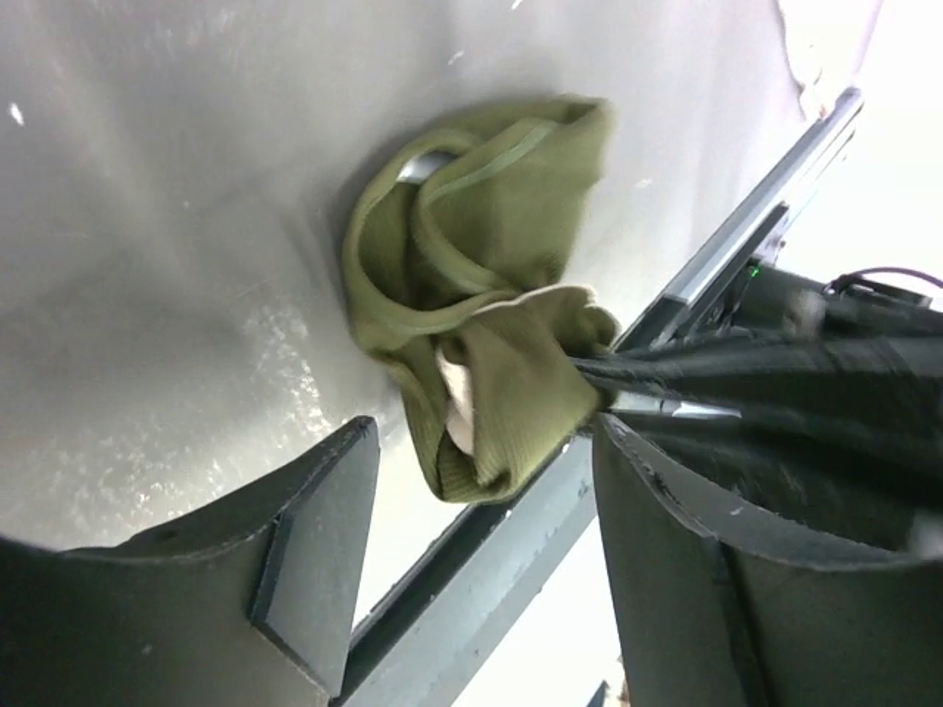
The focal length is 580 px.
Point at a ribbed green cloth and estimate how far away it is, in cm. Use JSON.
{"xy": [466, 242], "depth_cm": 17.4}
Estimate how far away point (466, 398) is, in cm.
16.8
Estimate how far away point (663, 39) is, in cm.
23.3
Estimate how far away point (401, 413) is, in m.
0.201
